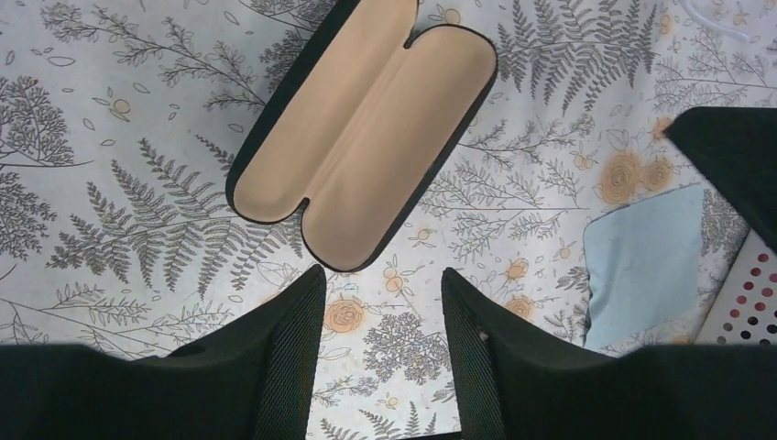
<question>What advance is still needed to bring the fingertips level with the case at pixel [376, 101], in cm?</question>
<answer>About 13.6 centimeters.</answer>
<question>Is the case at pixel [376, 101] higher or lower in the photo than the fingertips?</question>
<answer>Higher.</answer>
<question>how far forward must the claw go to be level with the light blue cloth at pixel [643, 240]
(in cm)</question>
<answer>About 13.5 centimeters.</answer>
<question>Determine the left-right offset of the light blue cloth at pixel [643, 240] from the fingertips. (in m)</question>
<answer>Right by 0.232 meters.</answer>
